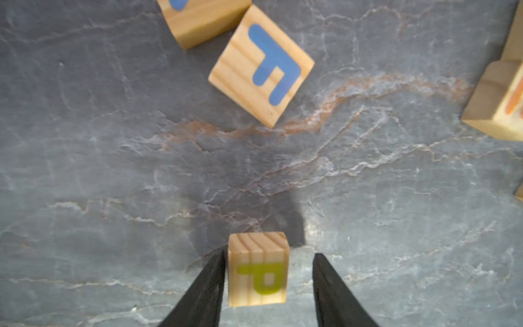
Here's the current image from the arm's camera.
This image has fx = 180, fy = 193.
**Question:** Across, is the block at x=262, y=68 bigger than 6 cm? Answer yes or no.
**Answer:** No

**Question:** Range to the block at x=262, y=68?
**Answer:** It's 2.7 in away.

